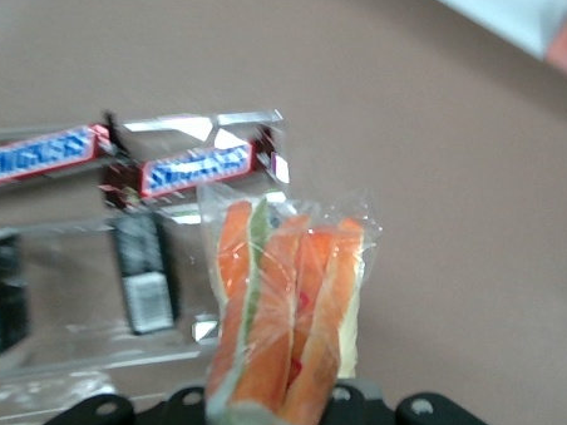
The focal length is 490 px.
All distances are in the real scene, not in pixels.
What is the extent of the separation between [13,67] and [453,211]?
41.9cm

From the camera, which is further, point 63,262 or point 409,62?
point 409,62

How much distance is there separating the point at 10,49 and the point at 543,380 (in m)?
0.579

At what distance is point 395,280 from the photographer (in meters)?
0.449

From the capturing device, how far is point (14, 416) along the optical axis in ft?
1.383

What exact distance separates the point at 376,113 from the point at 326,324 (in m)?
0.345

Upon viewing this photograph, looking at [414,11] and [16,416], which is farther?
[414,11]

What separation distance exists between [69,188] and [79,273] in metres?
0.074

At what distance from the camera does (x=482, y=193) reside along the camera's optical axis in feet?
1.501

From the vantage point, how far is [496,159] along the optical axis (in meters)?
0.459

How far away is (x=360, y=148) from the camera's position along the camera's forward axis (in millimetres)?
450

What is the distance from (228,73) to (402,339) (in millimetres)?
294

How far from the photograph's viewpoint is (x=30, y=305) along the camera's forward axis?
1.391 ft

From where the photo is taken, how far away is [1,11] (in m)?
0.430

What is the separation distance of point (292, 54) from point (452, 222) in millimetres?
220

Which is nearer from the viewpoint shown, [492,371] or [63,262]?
[63,262]

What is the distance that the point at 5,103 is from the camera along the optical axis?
0.428m

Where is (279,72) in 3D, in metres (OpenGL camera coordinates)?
(-0.004, 0.131, -0.446)

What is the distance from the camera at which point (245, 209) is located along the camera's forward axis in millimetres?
178

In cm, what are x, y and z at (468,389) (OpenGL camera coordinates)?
(17.5, -16.7, -45.2)

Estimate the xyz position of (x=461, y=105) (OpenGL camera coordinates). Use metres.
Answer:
(0.174, 0.105, -0.458)
